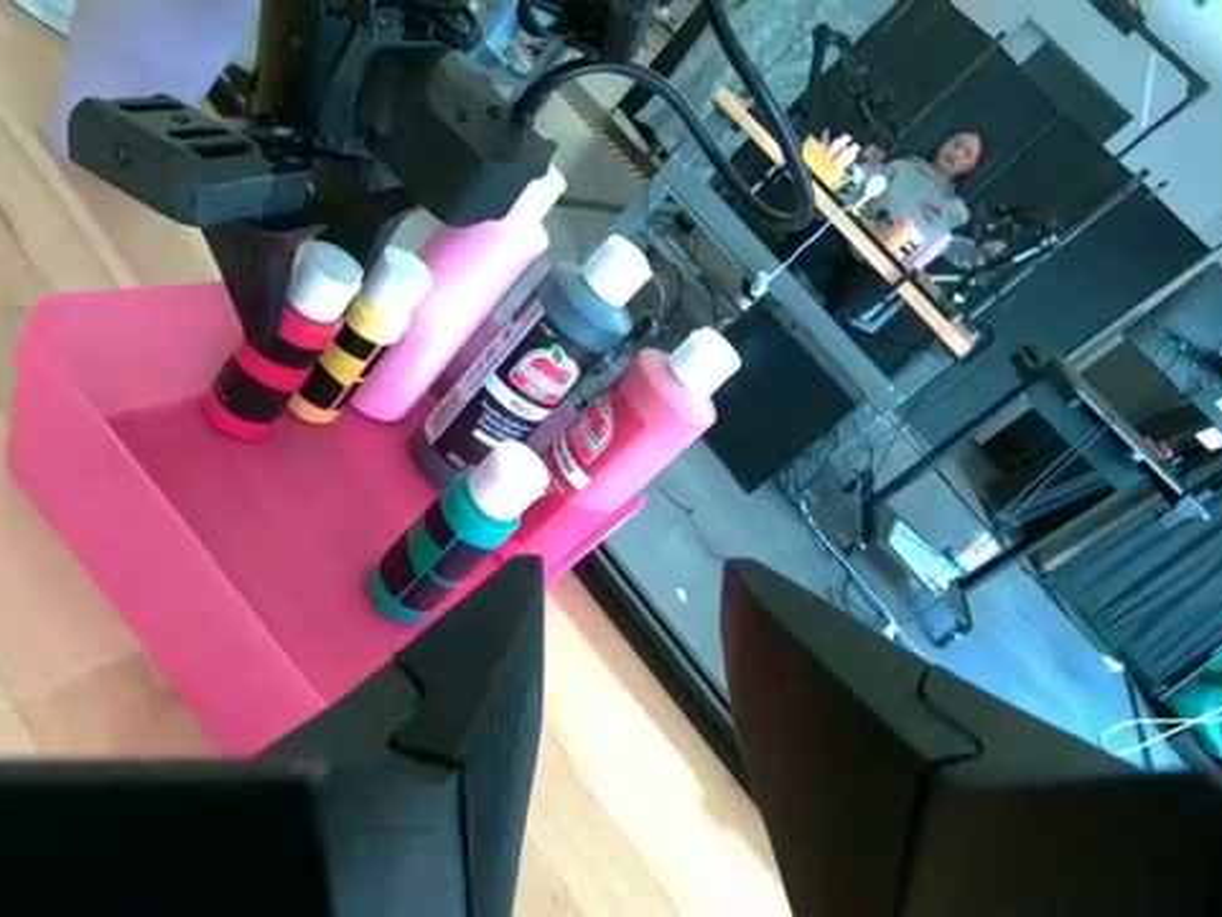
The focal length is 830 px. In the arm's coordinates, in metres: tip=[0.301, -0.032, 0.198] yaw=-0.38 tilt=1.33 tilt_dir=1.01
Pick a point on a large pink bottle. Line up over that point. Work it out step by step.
Large pink bottle: at (462, 266)
Where the gripper would land: below the picture
Gap right in the picture: about 0.006 m
Gap up in the picture: about 0.297 m
Picture right, in the arm's axes = (cos(yaw), sin(yaw)) = (cos(-0.38), sin(-0.38)) = (0.929, -0.371)
Picture up, in the arm's axes = (-sin(yaw), cos(yaw)) = (0.371, 0.929)
Move = gap right * picture right + gap up * picture up = 0.006 * (0.929, -0.371) + 0.297 * (0.371, 0.929) = (0.116, 0.274) m
Goal = tip + move = (0.301, -0.032) + (0.116, 0.274) = (0.417, 0.242) m
Length of the move = sqrt(0.116^2 + 0.274^2) = 0.298 m
Lined up before moving (within 0.02 m)? 0.298 >= 0.02, so no
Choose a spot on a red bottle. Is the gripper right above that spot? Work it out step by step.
Red bottle: at (266, 362)
Where the gripper would land: below the picture
Gap right in the picture: about -0.049 m
Gap up in the picture: about 0.231 m
Picture right, in the arm's axes = (cos(yaw), sin(yaw)) = (cos(-0.38), sin(-0.38)) = (0.929, -0.371)
Picture up, in the arm's axes = (-sin(yaw), cos(yaw)) = (0.371, 0.929)
Move = gap right * picture right + gap up * picture up = -0.049 * (0.929, -0.371) + 0.231 * (0.371, 0.929) = (0.040, 0.233) m
Goal = tip + move = (0.301, -0.032) + (0.040, 0.233) = (0.341, 0.201) m
Length of the move = sqrt(0.040^2 + 0.233^2) = 0.236 m
Lined up (within 0.02 m)? 0.236 >= 0.02, so no
